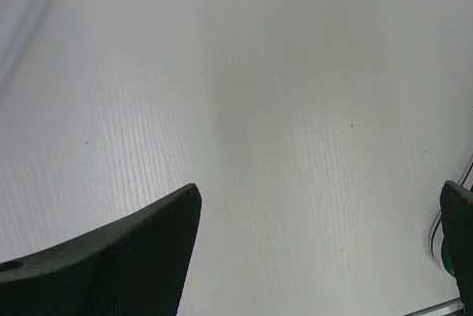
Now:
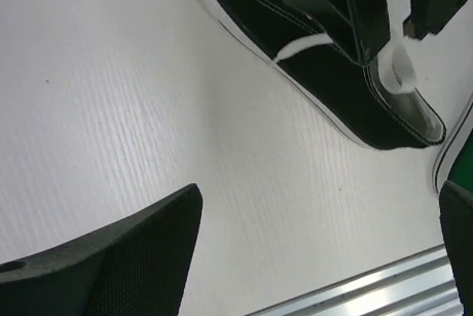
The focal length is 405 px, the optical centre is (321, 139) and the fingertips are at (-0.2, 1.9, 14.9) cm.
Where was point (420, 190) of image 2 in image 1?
[416, 253]
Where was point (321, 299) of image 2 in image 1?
out of view
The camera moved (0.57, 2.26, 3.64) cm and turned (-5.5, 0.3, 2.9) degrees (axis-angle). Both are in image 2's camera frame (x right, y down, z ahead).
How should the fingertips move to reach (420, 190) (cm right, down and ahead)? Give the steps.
In image 1: (416, 253)
Lens distortion: small
Without the rotation = (416, 253) rotated by (5.5, -0.3, -2.9) degrees = (416, 207)
Parallax in y = 207 - 190 = 17 px
Pixels from centre = 207 - 139 = 68 px
Depth = (focal length × move down - pixels from centre × move ahead) / parallax = (405 × 2.26 - 68 × 3.64) / 17 = (915.3 - 247.52) / 17 = 667.78 / 17 = 39.3 cm
Right of the camera = (x - centre x) × depth / focal length = (420 - 321) × 39.3 / 405 = 9.6 cm
Down from the camera = (y - centre y) × depth / focal length = (190 - 139) × 39.3 / 405 = 4.9 cm
Offset = (right, down, depth) - fingertips = (9.6, 4.9, 39.3) - (-0.2, 1.9, 14.9) = (9.8, 3.0, 24.4) cm
Would closing now pinch that exact spot? no
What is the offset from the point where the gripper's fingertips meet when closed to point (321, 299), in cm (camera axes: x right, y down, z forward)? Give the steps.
In image 1: out of view, so can't triangulate
Depth by eye ≈ 38.1 cm
Right of the camera = (x - centre x) × depth / focal length = (321 - 321) × 38.1 / 405 = 0.0 cm
Down from the camera = (y - centre y) × depth / focal length = (299 - 139) × 38.1 / 405 = 15.1 cm
Offset = (right, down, depth) - fingertips = (0.0, 15.1, 38.1) - (-0.2, 1.9, 14.9) = (0.2, 13.2, 23.2) cm
Would closing now pinch that exact spot? no
